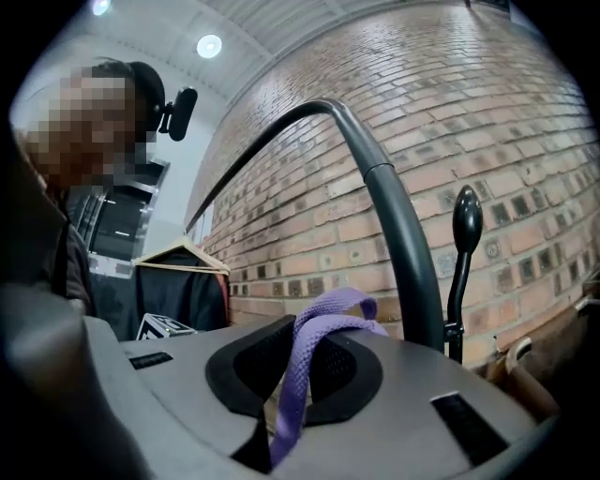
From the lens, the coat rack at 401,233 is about 7.6 cm away.
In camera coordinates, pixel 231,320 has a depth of 56.2 cm.
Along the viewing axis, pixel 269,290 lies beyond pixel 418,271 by 38.7 cm.
